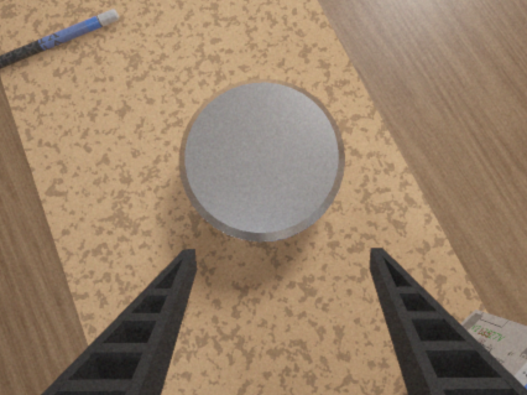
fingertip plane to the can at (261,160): 0.054 m
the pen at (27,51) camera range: 0.244 m
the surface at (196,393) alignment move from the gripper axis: left by 0.044 m, down by 0.096 m
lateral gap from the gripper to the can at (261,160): left by 0.010 m
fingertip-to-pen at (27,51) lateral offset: left by 0.155 m
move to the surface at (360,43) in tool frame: right by 0.050 m, up by 0.070 m, forward by 0.130 m
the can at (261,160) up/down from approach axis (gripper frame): up by 0.020 m
